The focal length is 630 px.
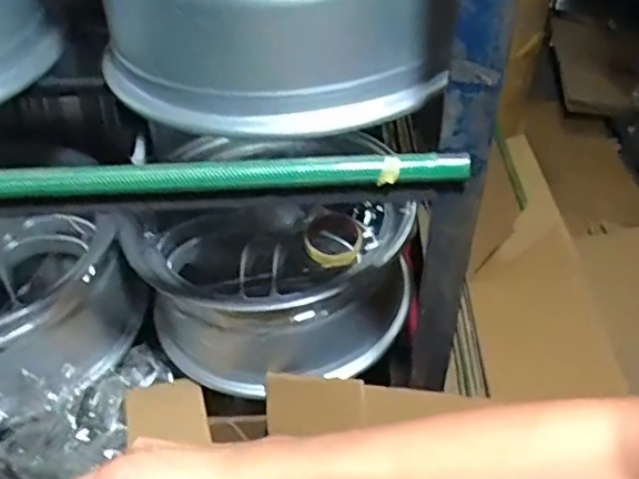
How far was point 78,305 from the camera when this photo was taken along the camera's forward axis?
40.48 inches

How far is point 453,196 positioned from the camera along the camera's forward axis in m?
0.584

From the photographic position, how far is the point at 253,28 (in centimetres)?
57.6

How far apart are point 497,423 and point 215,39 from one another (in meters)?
0.422

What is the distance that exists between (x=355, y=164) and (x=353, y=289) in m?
0.370

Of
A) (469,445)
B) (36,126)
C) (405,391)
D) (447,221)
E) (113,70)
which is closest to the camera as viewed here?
(469,445)

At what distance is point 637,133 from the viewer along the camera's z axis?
2.562 m

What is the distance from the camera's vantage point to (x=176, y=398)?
1048 millimetres

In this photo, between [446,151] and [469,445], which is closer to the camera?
[469,445]

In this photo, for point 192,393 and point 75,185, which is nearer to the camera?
point 75,185

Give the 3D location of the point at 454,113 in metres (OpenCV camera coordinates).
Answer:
(0.114, -0.107, 0.528)

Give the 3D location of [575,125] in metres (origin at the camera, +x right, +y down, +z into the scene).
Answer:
(1.090, -0.484, 2.641)

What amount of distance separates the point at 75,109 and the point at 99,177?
0.699m

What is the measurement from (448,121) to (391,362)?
63.8 centimetres

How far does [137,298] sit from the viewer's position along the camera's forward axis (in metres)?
1.148

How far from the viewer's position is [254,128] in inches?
24.15

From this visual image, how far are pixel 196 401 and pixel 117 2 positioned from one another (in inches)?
25.08

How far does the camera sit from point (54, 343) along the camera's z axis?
98.7cm

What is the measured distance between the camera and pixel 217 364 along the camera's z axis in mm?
995

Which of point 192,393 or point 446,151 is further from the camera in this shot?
point 192,393

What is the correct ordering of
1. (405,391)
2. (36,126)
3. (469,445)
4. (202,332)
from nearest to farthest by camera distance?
(469,445)
(405,391)
(202,332)
(36,126)

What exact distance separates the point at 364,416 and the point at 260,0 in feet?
1.827

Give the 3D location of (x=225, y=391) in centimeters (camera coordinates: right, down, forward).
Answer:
(-14.9, 24.4, 100.3)
